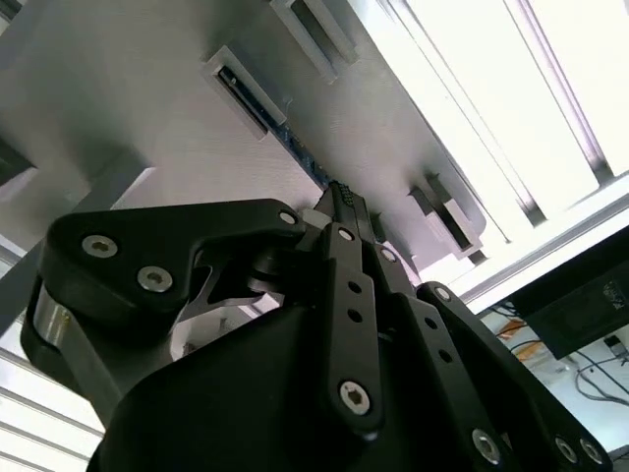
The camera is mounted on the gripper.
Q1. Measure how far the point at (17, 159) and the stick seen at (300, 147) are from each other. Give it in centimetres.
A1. 13.3 centimetres

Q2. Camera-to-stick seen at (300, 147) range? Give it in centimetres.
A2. 17.4 centimetres

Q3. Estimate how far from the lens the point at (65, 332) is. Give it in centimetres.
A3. 7.7 centimetres

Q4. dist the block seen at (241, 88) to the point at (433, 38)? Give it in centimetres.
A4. 8.7 centimetres

